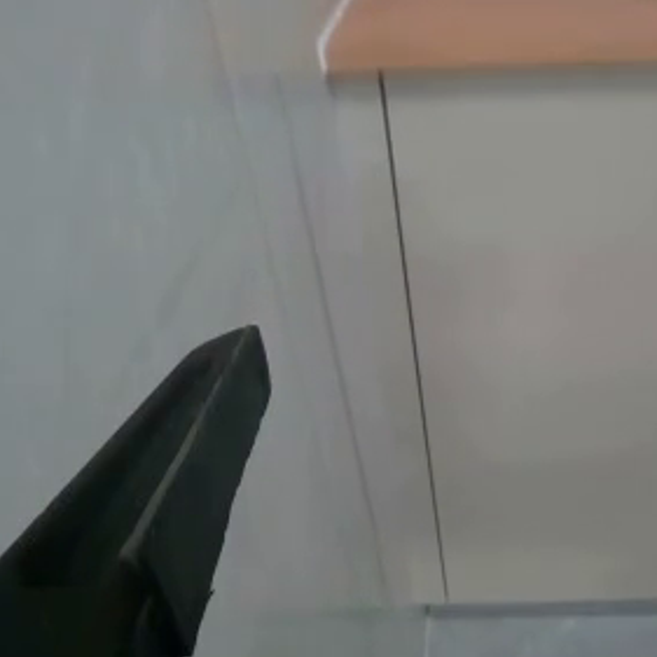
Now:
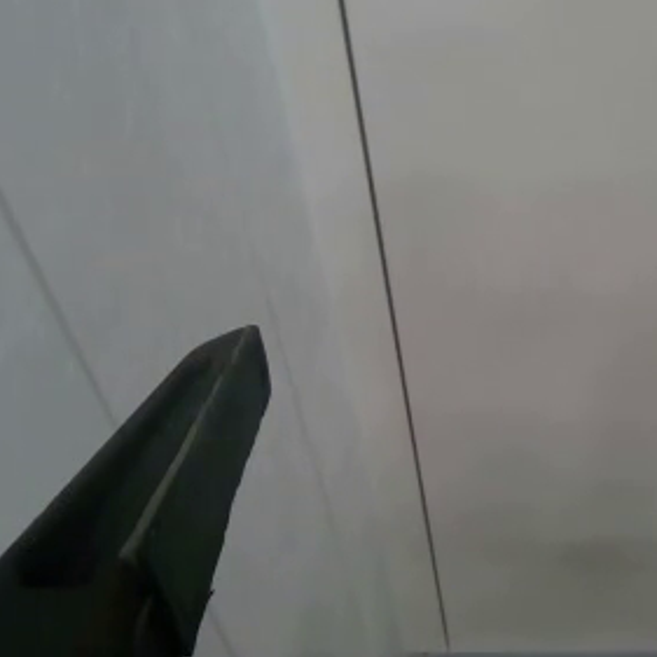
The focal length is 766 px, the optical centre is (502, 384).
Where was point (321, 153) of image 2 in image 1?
[382, 294]
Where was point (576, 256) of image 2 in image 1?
[530, 346]
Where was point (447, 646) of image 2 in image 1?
[446, 597]
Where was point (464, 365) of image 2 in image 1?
[463, 409]
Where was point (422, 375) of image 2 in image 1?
[437, 415]
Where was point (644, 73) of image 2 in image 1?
[563, 253]
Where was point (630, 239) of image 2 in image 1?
[561, 337]
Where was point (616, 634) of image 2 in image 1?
[569, 587]
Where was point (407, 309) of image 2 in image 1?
[429, 377]
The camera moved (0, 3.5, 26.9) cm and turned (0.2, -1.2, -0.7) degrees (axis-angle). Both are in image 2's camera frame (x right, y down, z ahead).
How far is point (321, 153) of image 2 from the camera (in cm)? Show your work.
In image 1: (382, 294)
Lens distortion: small
With the camera's turn undone = (382, 294) rotated by (-0.2, 1.2, 0.7) degrees = (400, 296)
Disparity in y = 296 - 153 = 143 px
Pixels from centre = 296 - 384 = -88 px
Depth = (focal length * move down - pixels from centre * move ahead) / disparity = (766 * 3.5 - (-88) * 26.9) / 143 = (2681 - (-2367.2)) / 143 = 5048.2 / 143 = 35.3 cm
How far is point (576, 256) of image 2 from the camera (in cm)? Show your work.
In image 1: (530, 346)
Lens distortion: small
With the camera's turn undone = (530, 346) rotated by (-0.2, 1.2, 0.7) degrees = (547, 349)
Disparity in y = 349 - 256 = 93 px
Pixels from centre = 349 - 384 = -35 px
Depth = (focal length * move down - pixels from centre * move ahead) / disparity = (766 * 3.5 - (-35) * 26.9) / 93 = (2681 - (-941.5)) / 93 = 3622.5 / 93 = 39.0 cm
